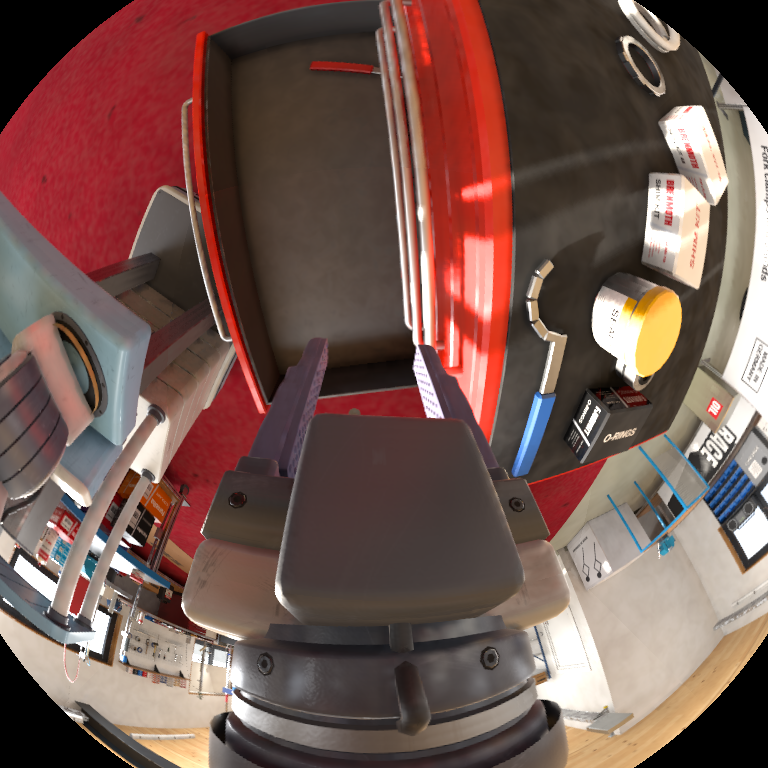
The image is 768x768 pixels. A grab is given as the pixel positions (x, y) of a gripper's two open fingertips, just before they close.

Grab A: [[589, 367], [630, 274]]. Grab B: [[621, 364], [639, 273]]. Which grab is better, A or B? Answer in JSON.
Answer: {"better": "B", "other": "slips"}

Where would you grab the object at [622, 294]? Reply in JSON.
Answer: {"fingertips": [[618, 364], [651, 277]]}

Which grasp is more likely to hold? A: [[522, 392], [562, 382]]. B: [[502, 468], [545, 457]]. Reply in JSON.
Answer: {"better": "A", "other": "off_balance"}

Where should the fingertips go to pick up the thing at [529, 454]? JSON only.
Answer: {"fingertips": [[524, 392], [560, 382]]}

